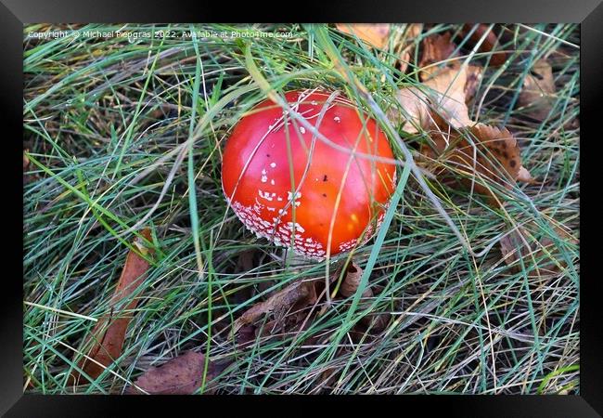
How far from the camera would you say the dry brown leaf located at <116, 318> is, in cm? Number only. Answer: 36.1
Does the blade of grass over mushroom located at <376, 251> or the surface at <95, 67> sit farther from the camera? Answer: surface at <95, 67>
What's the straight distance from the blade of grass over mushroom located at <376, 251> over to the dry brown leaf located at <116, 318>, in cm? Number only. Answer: 15.3
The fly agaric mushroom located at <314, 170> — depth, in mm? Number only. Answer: 303
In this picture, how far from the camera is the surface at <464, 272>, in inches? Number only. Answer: 14.7
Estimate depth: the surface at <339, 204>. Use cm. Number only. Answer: 30.5
